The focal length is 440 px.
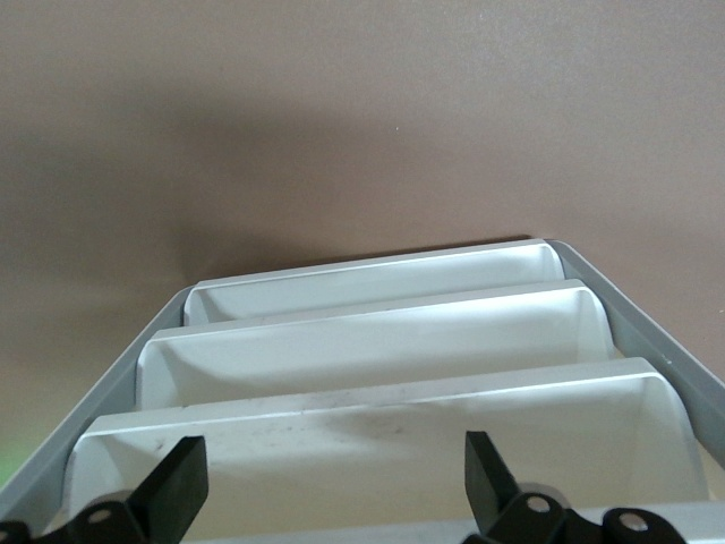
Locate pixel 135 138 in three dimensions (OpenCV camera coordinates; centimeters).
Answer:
(-15.1, -9.0, 28.5)

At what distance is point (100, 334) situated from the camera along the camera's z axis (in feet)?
1.161

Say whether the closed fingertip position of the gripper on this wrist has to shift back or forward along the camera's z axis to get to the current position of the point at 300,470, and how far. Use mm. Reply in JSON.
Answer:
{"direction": "forward", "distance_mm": 32}

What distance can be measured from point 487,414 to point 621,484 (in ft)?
0.247

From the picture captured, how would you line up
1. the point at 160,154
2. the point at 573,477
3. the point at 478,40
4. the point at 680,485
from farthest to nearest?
the point at 160,154 → the point at 478,40 → the point at 573,477 → the point at 680,485

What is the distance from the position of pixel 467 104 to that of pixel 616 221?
0.449ft

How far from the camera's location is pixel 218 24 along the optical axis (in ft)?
0.837

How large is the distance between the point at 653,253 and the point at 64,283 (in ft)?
1.449

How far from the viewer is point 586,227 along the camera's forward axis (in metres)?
0.310

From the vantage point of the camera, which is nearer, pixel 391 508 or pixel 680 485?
pixel 680 485

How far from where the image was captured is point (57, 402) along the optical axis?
386 millimetres

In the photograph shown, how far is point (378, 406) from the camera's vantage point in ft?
0.593

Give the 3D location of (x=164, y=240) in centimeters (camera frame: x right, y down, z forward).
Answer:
(-14.6, -2.6, 31.7)

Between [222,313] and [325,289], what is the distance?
7.7 cm

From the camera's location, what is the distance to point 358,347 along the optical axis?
0.252 meters

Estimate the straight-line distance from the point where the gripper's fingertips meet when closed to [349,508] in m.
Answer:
0.063

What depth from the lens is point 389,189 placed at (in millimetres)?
299

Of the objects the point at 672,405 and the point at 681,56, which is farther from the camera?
the point at 681,56

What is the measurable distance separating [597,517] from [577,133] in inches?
9.20

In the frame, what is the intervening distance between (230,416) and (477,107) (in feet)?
0.747

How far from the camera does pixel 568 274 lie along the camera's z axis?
10.79 inches

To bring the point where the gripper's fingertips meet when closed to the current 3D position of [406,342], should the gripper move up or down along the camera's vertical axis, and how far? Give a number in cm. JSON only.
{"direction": "up", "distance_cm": 2.5}

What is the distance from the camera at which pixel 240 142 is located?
0.937 ft

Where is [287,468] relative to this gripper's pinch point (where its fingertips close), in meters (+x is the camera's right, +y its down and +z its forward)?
(-0.025, 0.024, 0.032)

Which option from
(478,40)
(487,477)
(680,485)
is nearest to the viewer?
(487,477)

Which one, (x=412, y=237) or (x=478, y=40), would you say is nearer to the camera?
(x=478, y=40)

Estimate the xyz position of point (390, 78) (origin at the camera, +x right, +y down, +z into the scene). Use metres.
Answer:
(0.015, -0.121, 0.268)
